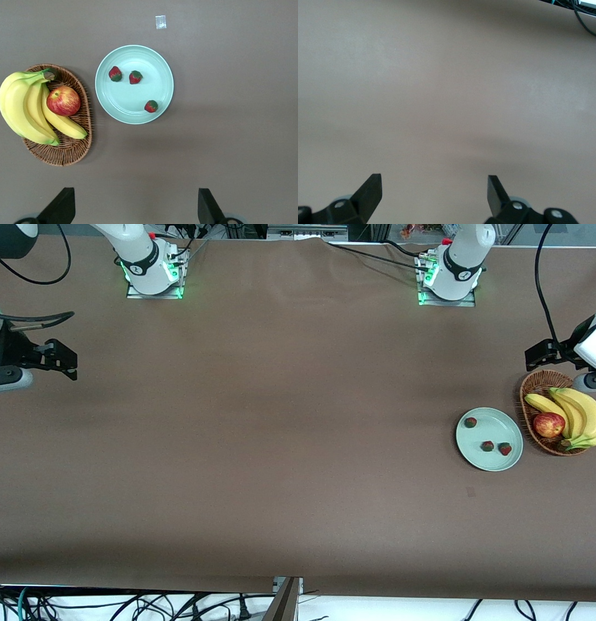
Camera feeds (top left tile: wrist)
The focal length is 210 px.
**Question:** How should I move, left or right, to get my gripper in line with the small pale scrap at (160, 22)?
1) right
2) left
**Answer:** 1

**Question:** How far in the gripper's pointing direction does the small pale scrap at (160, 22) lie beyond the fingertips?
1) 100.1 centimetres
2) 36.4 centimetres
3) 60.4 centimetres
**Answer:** 2

